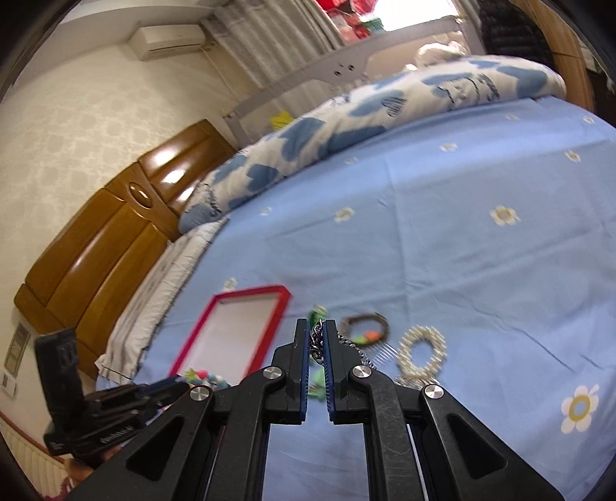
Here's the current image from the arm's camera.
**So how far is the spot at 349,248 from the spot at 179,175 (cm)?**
130.0 cm.

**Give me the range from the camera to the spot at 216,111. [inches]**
63.7 in.

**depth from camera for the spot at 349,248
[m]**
0.420 m.

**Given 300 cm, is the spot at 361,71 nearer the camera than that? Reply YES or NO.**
YES.

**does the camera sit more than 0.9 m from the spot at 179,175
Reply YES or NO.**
YES.

